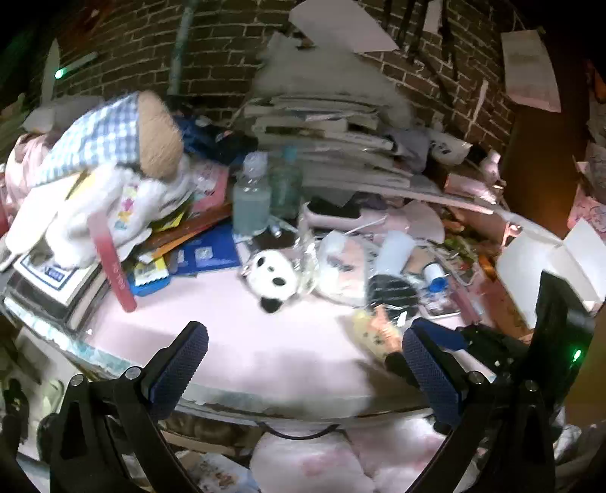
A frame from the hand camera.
Relative to the camera, pixel (441, 406) sits at a depth of 6 cm.
Out of pixel (130, 359) and pixel (496, 308), closest to the camera is pixel (130, 359).
Measured from the camera, pixel (228, 195) is 33 cm away.
Pixel (130, 359) and pixel (422, 337) sit about 21 cm from each other.
